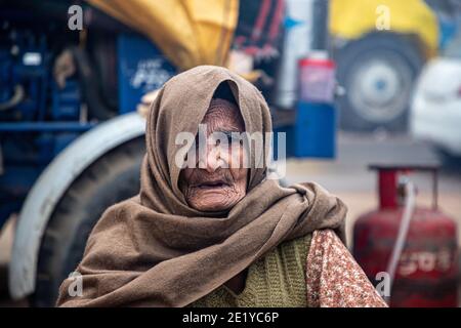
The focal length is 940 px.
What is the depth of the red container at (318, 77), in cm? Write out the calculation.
Opposite edges: (316, 51), (316, 101)
Physical size ≈ 23.0 cm
Size in the image = 101 − 51 = 50 px
Depth = focal length × physical size ÷ size in the image = 940 × 23.0 ÷ 50 = 432.4 cm
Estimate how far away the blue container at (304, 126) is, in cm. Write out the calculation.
Opposite edges: (273, 130), (336, 130)
Physical size ≈ 29.1 cm
Size in the image = 336 − 273 = 63 px
Depth = focal length × physical size ÷ size in the image = 940 × 29.1 ÷ 63 = 434.2 cm
